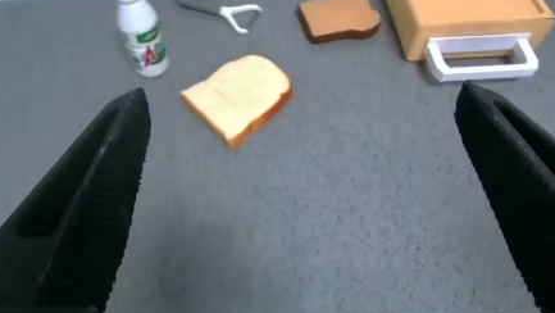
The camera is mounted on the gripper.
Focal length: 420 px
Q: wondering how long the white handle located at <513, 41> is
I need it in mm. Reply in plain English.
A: The longest visible dimension of the white handle located at <513, 41> is 153 mm.
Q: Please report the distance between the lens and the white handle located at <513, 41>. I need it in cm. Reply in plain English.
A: From the viewpoint of this photo, the white handle located at <513, 41> is 59.5 cm away.
